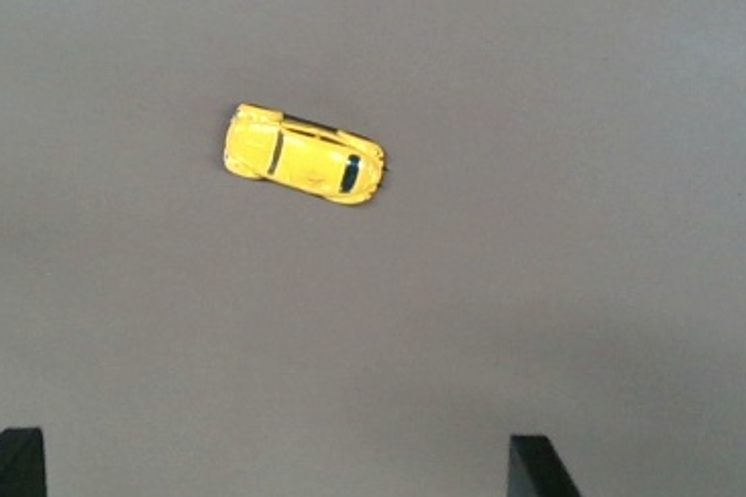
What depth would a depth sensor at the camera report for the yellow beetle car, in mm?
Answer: 512 millimeters or so.
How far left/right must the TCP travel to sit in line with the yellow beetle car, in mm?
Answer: Should be 20 millimeters to the left.
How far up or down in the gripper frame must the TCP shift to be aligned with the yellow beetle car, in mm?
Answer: Go 28 millimeters up.
